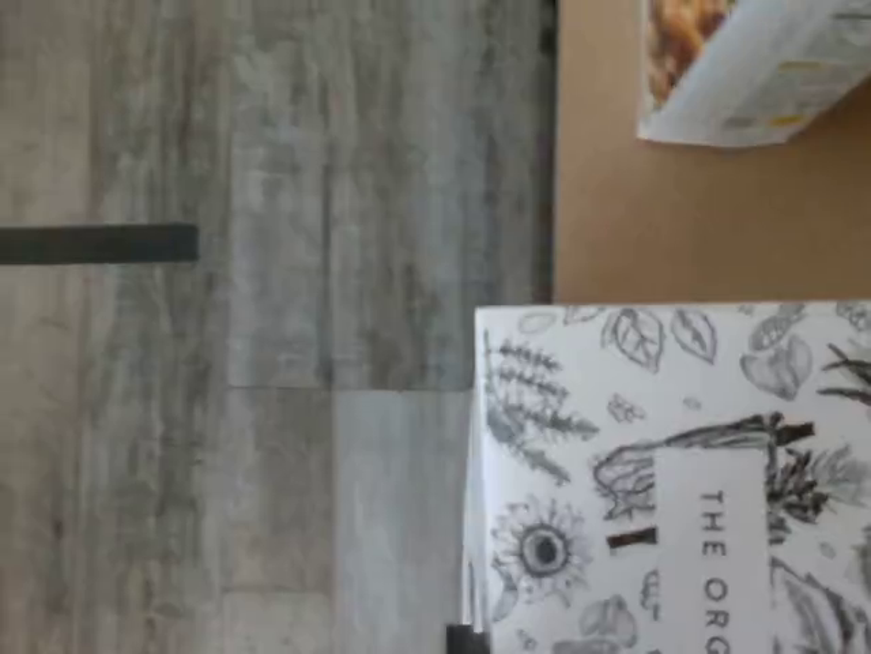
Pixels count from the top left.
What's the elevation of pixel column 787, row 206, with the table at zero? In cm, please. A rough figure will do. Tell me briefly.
Measured up from the table, pixel column 787, row 206 is at 0 centimetres.
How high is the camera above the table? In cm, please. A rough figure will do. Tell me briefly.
The camera is 33 centimetres above the table.
